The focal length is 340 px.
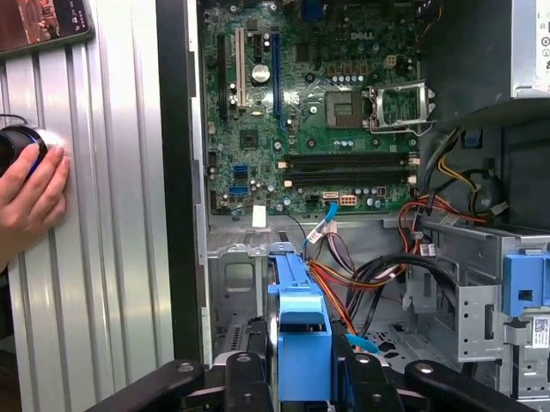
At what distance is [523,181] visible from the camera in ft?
1.228

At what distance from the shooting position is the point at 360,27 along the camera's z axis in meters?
0.385

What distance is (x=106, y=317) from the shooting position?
426 millimetres

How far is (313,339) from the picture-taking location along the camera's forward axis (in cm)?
13.4

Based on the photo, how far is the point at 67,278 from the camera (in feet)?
1.379

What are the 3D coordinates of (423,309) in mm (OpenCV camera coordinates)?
(162, 108, 369)

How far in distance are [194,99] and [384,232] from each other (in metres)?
0.281

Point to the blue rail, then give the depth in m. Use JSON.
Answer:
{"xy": [302, 339], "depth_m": 0.134}

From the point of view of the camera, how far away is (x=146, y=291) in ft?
1.386

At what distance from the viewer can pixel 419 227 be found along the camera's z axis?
0.390 meters

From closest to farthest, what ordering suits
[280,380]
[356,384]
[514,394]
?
[356,384]
[280,380]
[514,394]

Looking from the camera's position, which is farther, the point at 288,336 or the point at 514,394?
the point at 514,394

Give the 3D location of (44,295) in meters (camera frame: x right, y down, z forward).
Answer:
(-0.289, 0.107, 0.422)

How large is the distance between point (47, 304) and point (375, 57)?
1.636ft

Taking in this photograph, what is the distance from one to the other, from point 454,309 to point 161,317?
1.083 ft

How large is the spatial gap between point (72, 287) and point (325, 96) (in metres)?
0.387

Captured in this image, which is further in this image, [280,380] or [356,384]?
[280,380]

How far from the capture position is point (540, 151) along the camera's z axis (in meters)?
0.351
